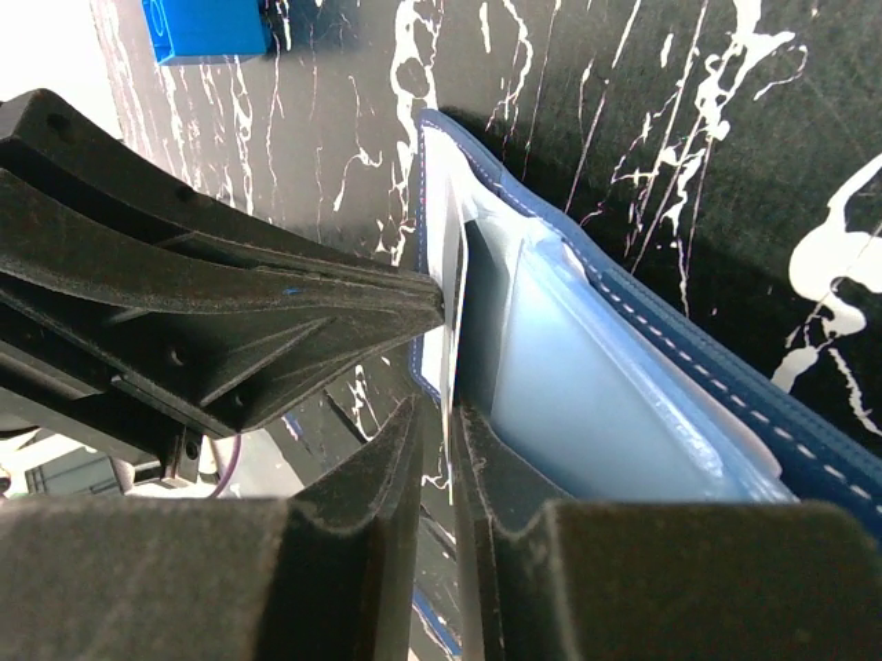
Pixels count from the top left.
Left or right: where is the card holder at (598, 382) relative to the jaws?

Right

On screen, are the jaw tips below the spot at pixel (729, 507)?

No

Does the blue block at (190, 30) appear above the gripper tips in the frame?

Yes

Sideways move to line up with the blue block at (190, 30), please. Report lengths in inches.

3.8in to the left

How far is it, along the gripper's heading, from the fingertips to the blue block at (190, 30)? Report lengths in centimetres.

14.6cm

